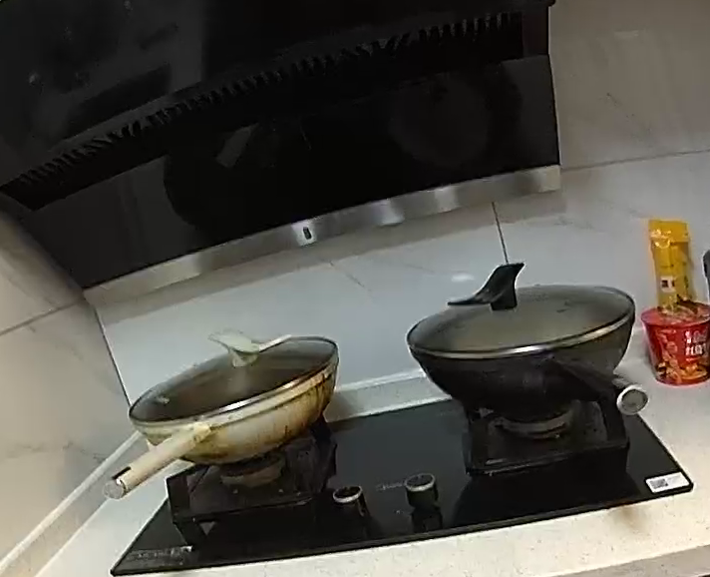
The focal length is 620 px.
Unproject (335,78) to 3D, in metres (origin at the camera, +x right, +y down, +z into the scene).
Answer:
(-0.015, -0.310, 0.875)

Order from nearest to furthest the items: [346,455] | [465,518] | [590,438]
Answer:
[465,518] < [590,438] < [346,455]

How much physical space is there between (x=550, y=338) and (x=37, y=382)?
802mm

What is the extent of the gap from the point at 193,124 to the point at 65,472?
2.023 ft

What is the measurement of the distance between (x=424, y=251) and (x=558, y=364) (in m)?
0.469

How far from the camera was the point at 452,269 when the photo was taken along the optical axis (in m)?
1.119

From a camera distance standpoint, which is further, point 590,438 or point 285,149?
point 285,149

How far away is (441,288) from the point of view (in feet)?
3.693

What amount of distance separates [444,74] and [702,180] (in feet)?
1.802

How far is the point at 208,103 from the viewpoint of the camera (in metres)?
0.859

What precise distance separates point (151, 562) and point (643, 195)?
103.8 centimetres

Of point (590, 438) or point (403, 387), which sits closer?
point (590, 438)

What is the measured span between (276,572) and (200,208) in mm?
613

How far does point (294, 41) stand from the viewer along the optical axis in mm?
756

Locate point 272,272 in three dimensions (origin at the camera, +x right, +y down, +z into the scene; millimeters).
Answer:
(-151, -31, 1147)

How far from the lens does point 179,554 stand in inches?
28.96

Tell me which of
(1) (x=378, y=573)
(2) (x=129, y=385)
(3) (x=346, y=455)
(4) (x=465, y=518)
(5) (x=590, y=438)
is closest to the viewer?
(1) (x=378, y=573)

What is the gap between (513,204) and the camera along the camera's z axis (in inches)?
42.92

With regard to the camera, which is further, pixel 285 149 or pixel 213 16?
pixel 285 149

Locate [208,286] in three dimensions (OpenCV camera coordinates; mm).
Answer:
(-276, -8, 1161)

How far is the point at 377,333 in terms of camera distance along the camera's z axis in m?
1.149

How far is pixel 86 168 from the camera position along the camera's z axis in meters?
0.920

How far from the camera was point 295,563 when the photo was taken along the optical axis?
0.675 meters
